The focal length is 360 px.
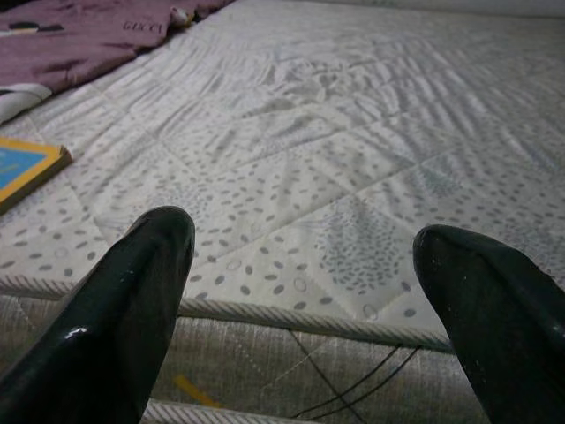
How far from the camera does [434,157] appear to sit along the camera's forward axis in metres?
0.383

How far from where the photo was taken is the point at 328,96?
0.515 metres

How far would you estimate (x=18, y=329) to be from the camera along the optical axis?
222 mm

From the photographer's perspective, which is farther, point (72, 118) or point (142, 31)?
point (142, 31)

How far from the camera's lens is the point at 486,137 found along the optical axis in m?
0.431

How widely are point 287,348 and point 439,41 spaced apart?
34.03 inches

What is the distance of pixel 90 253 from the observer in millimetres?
253

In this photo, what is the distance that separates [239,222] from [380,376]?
0.148 m

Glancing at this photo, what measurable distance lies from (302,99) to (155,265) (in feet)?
1.533

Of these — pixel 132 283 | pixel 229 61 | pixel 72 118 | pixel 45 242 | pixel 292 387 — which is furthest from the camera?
pixel 229 61

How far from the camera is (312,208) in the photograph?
301mm

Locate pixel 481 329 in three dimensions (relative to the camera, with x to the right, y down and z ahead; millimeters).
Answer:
(40, 24, 72)

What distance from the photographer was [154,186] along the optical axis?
321 millimetres

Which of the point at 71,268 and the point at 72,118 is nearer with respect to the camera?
the point at 71,268

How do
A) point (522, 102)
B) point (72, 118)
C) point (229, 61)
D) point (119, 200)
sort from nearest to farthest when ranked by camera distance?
point (119, 200)
point (72, 118)
point (522, 102)
point (229, 61)

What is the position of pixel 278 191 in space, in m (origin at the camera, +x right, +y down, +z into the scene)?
(-0.005, -0.018, 0.320)

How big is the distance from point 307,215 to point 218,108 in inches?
9.71

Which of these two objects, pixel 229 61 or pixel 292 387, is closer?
pixel 292 387

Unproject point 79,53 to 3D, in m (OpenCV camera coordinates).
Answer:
(-0.334, -0.258, 0.581)

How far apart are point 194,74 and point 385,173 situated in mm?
378

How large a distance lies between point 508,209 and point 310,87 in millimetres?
340

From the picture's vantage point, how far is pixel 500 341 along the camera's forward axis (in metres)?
0.067

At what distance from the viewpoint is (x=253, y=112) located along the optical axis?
458mm
